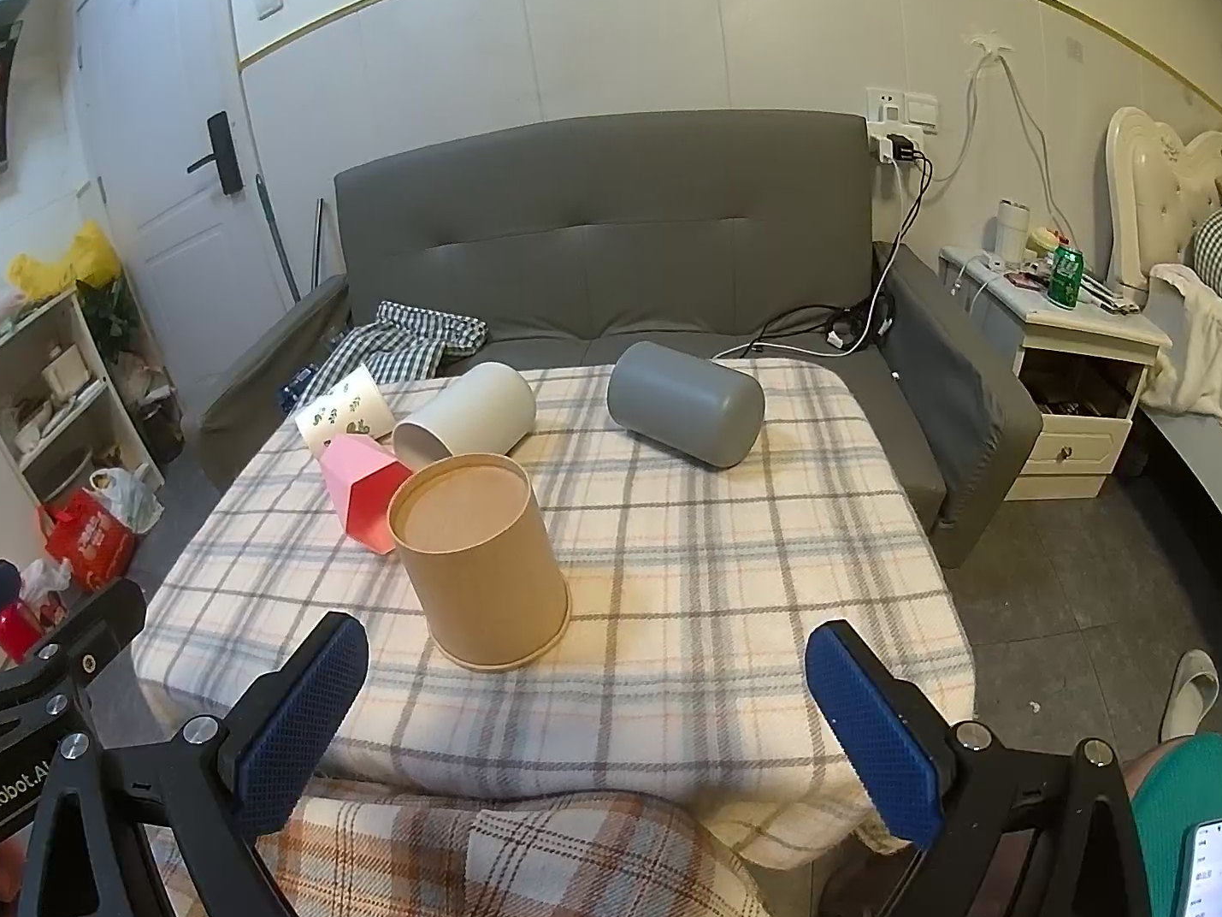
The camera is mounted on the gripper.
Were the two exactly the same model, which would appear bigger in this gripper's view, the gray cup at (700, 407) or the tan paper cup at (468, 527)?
the tan paper cup
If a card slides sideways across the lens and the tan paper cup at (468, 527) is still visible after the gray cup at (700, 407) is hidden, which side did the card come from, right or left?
right
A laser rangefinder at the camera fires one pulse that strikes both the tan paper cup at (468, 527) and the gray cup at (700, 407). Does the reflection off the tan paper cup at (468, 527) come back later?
no
